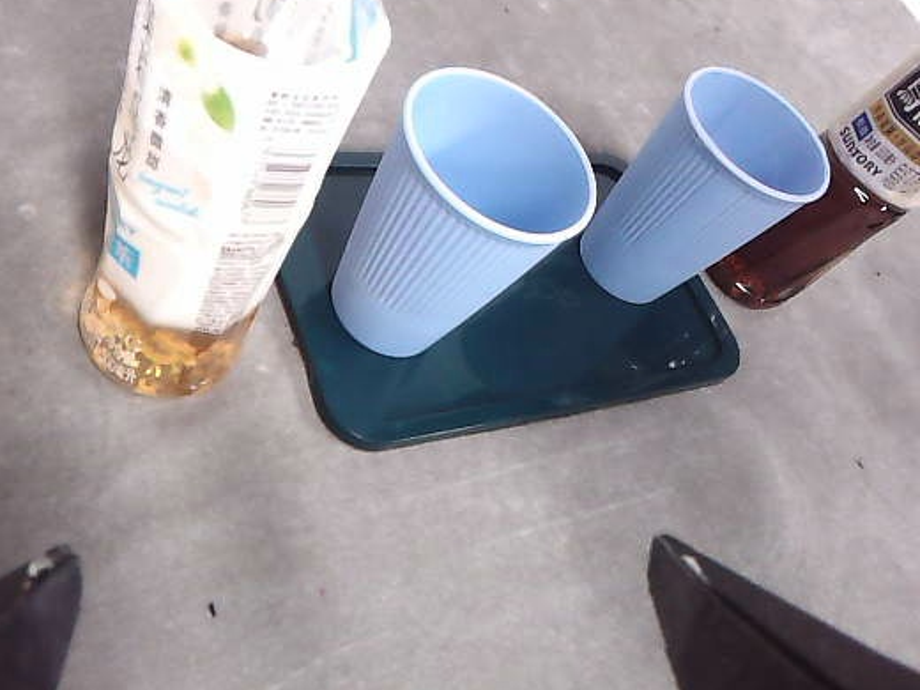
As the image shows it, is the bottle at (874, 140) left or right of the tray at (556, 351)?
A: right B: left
A: right
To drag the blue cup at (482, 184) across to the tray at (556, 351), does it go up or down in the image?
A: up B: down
B: down
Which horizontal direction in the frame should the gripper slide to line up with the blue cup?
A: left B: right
B: right
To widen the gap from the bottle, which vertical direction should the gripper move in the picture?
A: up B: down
B: down
